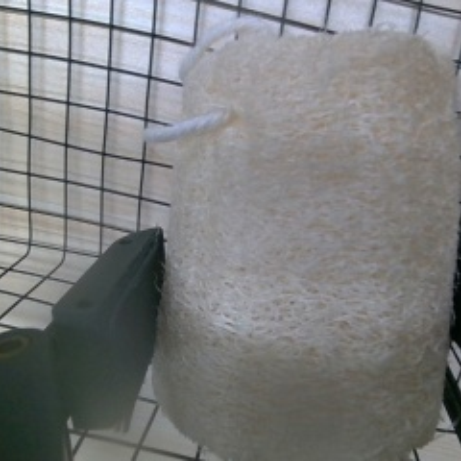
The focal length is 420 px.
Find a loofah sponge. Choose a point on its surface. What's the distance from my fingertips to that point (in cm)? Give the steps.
Where the fingertips would meet: pixel (297, 254), depth ≈ 11.2 cm
Loofah sponge: pixel (300, 365), depth ≈ 6.2 cm
Ahead = object depth − fingertip depth = 6.2 − 11.2 = -5.0 cm
Right of the fingertips ≈ -0.4 cm
Down from the fingertips ≈ 1.3 cm
Total distance = √(ahead² + right² + down²) = √((-5.0)² + (-0.4)² + 1.3²) = 5.2 cm
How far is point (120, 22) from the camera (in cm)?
12.7
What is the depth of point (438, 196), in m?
0.062
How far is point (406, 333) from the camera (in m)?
0.063
